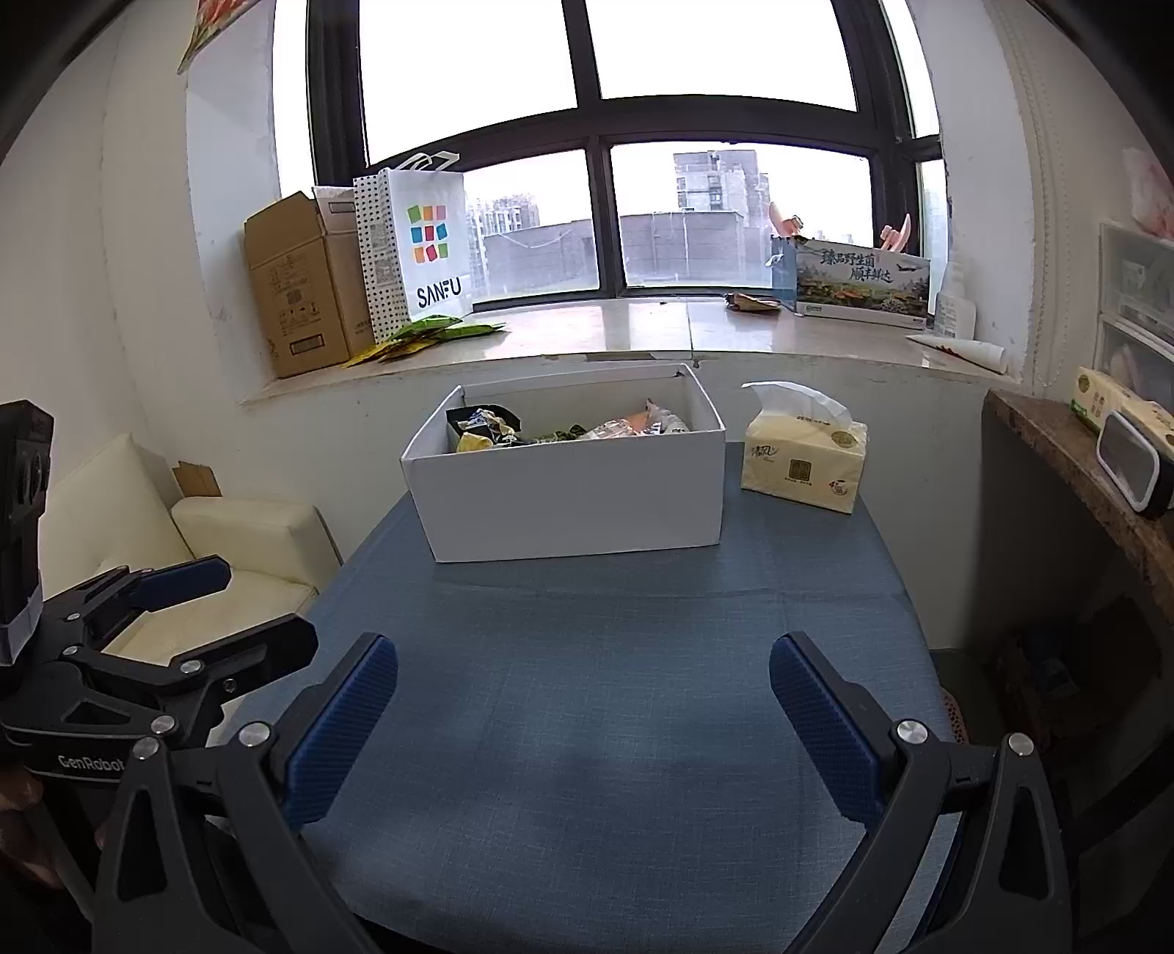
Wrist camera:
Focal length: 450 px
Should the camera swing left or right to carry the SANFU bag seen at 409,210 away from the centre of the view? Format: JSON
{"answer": "right"}

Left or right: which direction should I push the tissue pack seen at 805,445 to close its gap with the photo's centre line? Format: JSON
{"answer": "left"}

